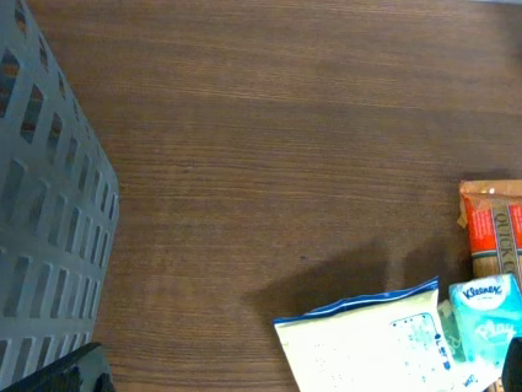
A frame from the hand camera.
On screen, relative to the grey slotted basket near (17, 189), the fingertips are lower.
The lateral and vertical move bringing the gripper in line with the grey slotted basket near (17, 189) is 0.138 m left and 0.004 m up.
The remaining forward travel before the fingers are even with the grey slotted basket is 0.104 m.
